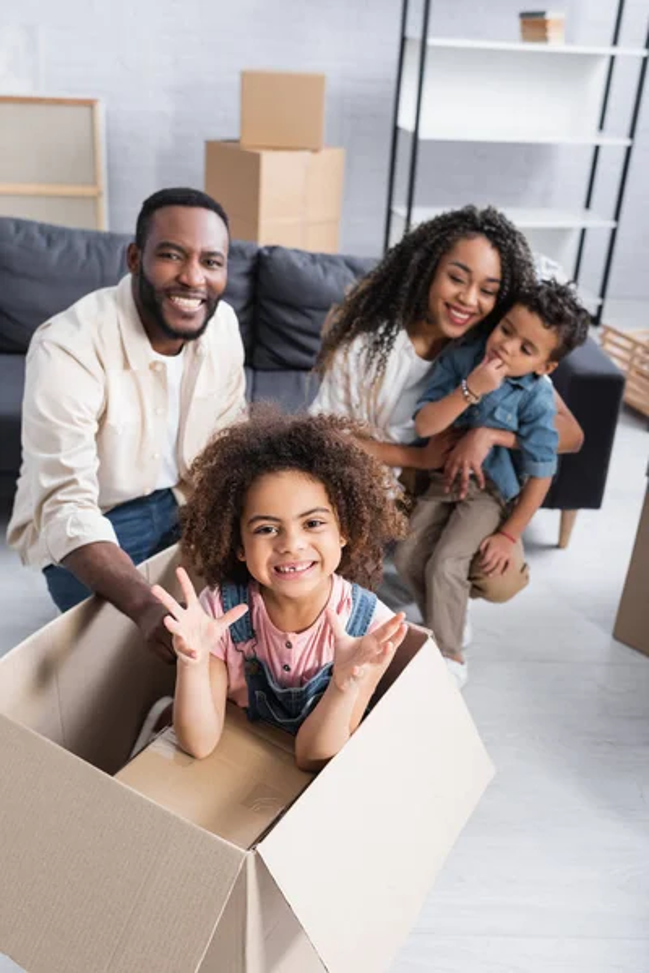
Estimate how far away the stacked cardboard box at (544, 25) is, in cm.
384.8
